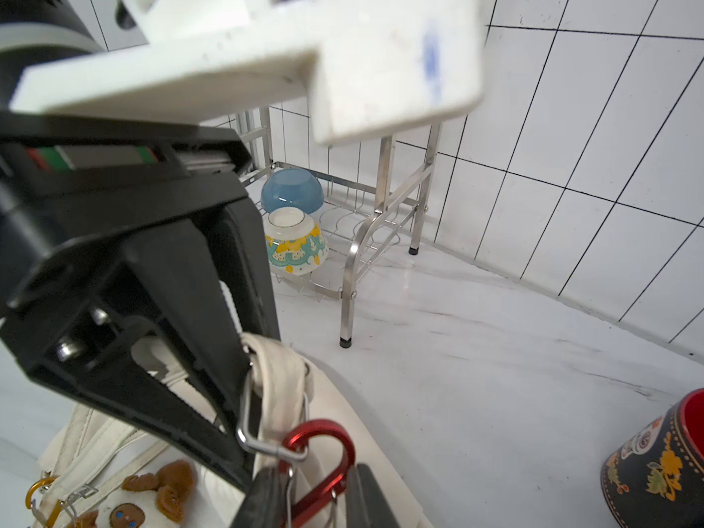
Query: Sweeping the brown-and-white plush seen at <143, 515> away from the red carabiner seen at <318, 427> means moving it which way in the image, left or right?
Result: Left.
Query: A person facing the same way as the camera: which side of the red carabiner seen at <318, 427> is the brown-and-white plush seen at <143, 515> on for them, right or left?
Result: Left.
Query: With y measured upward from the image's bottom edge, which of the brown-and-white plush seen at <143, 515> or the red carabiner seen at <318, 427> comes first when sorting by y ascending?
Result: The brown-and-white plush.
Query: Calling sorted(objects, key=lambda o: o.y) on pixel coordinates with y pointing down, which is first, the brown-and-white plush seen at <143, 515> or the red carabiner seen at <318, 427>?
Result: The red carabiner.
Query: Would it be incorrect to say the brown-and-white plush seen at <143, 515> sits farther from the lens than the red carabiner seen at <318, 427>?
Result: No.
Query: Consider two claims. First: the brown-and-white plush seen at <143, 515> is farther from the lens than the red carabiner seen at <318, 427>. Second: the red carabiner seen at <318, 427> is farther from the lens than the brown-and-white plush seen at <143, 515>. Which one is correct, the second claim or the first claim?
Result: The first claim.
